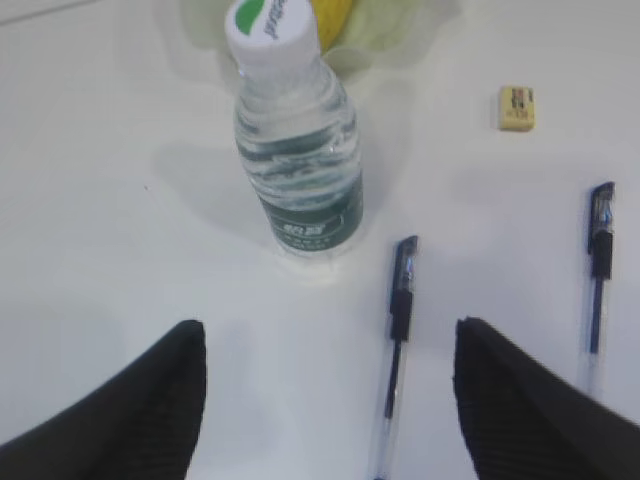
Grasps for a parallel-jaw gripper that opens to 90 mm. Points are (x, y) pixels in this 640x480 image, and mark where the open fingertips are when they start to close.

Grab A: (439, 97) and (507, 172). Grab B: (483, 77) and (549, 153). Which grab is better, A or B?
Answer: B

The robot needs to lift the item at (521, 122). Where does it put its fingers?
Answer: [[481, 112], [546, 113]]

